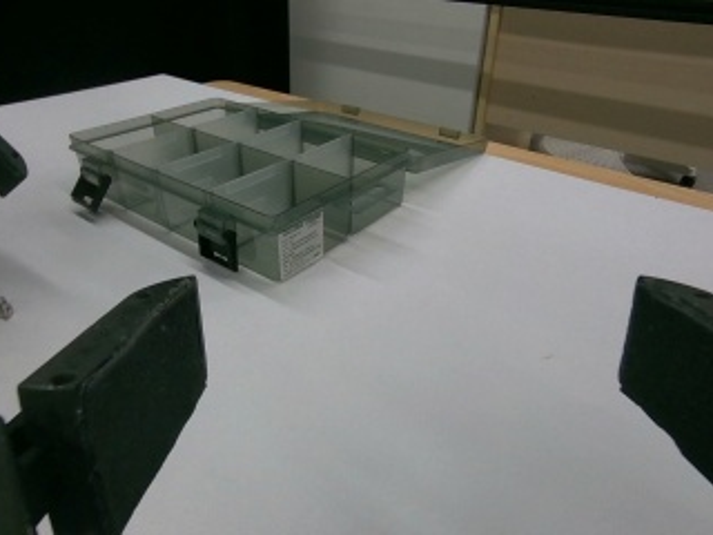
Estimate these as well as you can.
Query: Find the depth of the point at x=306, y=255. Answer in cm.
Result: Somewhere near 26.4 centimetres.
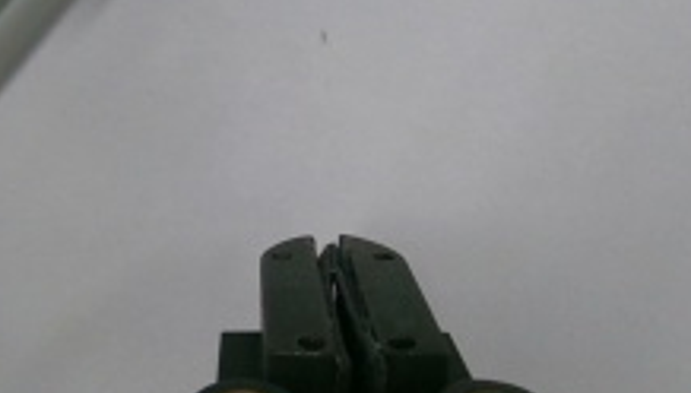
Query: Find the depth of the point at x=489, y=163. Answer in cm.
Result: Somewhere near 13.9 centimetres.
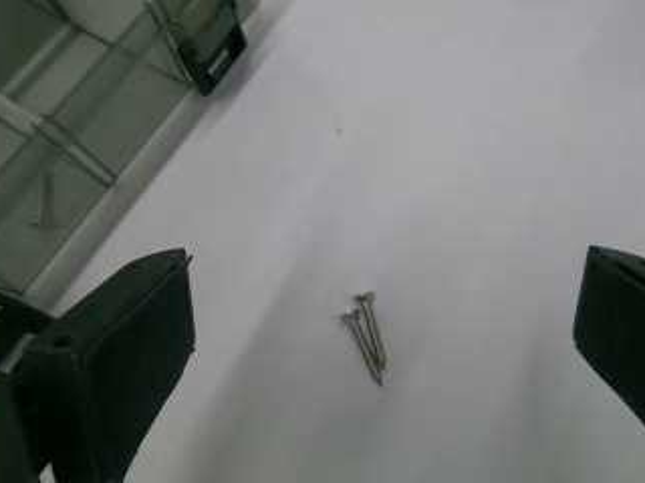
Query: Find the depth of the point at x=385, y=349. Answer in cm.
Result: Somewhere near 13.8 centimetres.
